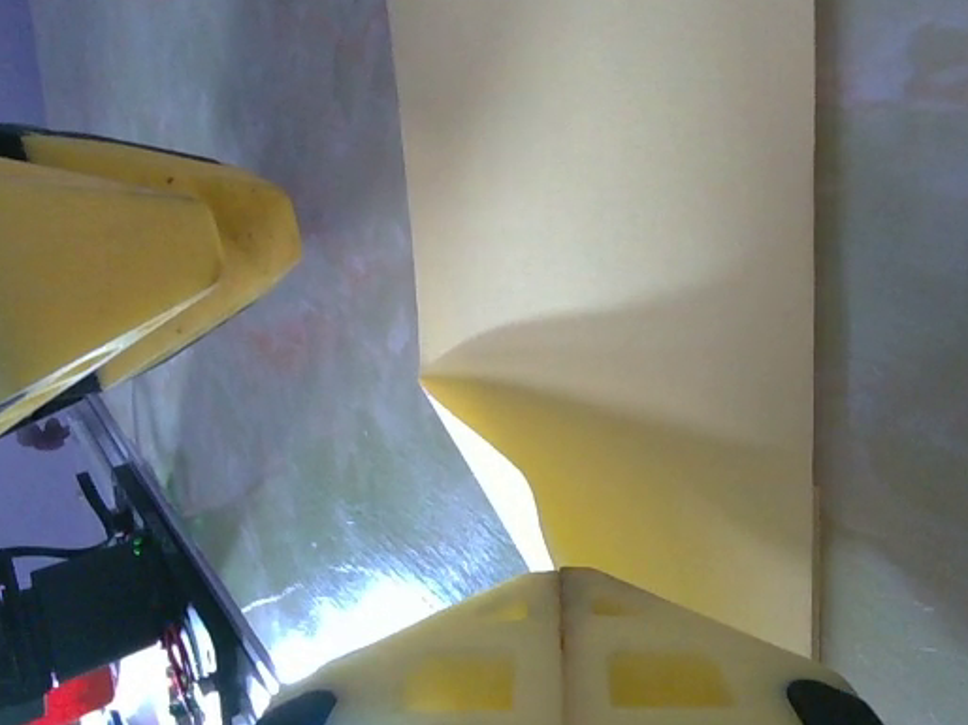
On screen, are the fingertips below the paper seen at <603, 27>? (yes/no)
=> Yes.
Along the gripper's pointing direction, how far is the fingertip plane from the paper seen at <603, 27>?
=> 2 in or so.
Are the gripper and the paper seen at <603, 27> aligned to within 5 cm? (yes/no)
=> no
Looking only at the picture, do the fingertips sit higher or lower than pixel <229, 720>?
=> In the picture, the fingertips appear higher than pixel <229, 720>.
